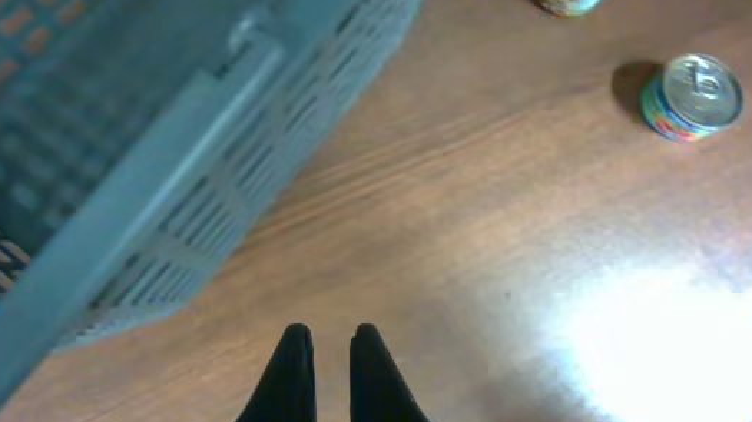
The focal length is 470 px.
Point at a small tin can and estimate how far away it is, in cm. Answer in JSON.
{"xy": [692, 96], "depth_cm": 41.6}
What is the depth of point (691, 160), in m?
0.434
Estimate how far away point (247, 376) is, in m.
0.355
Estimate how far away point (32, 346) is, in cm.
10.0
